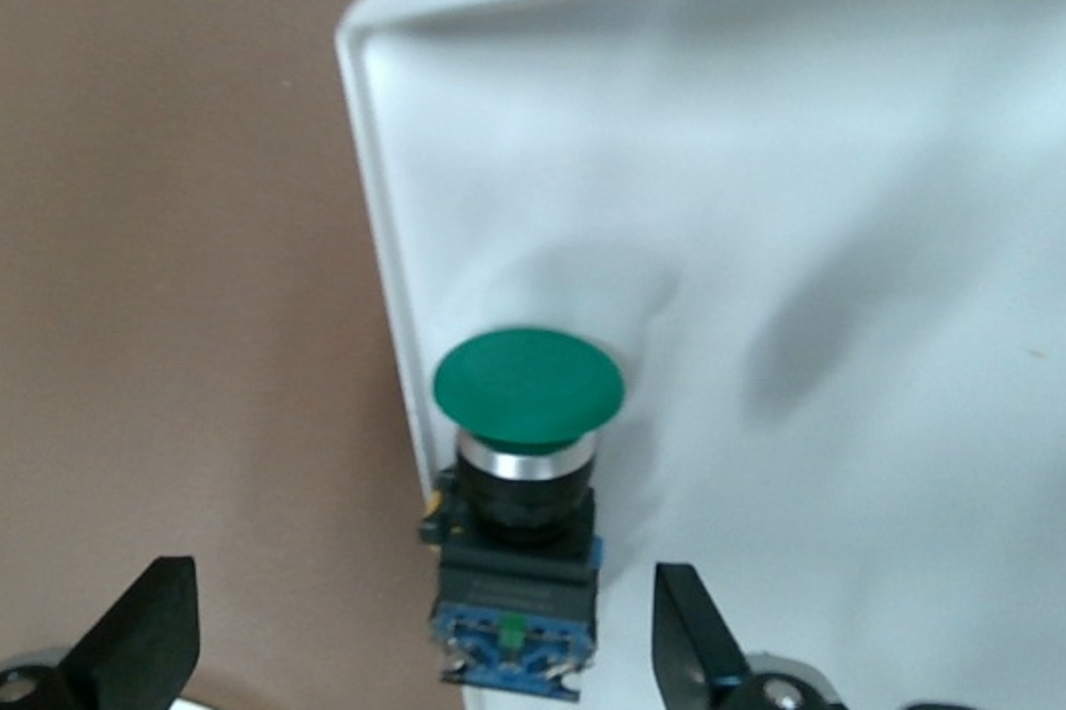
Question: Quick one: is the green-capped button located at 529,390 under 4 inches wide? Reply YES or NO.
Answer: YES

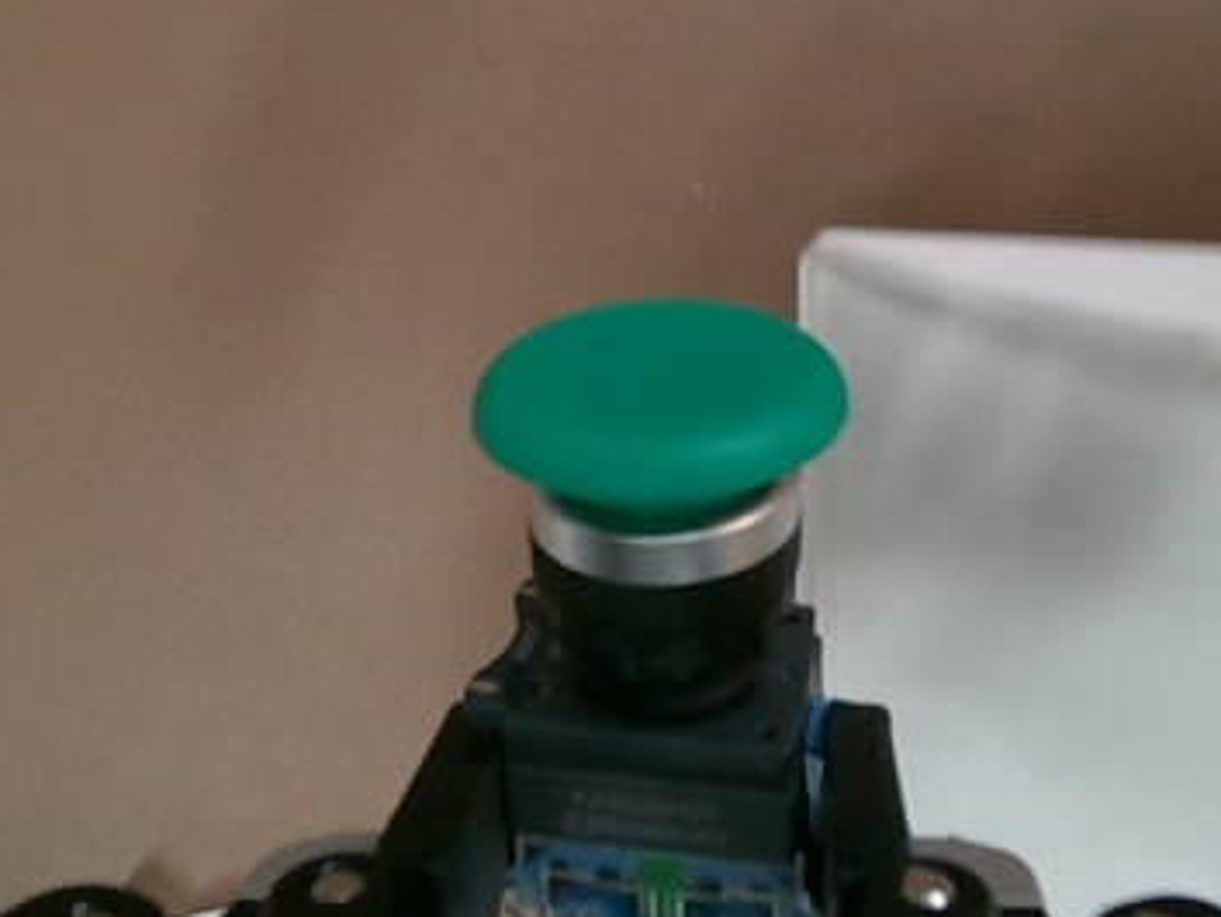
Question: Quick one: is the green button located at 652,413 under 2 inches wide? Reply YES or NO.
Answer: YES

